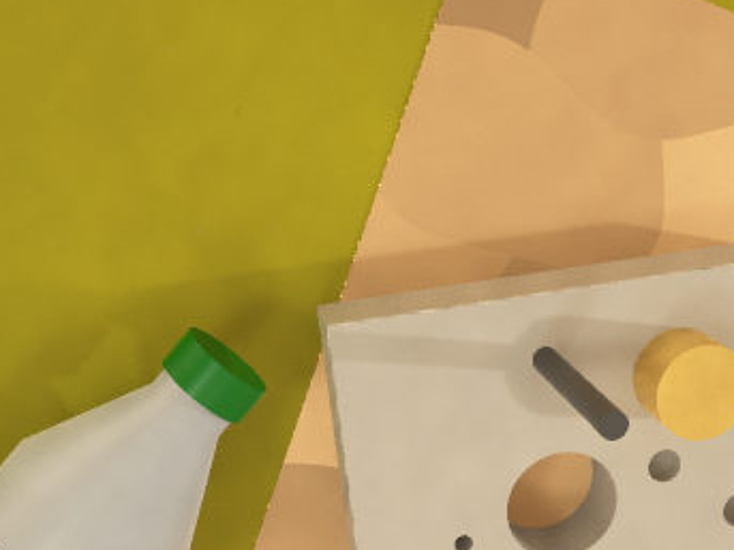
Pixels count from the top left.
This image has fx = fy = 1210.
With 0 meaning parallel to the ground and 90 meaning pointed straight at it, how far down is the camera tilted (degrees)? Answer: 75 degrees
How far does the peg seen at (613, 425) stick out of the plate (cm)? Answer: 7 centimeters
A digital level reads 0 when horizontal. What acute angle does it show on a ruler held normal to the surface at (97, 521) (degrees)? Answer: 63 degrees
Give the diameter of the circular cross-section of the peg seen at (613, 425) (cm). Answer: 1 centimeter
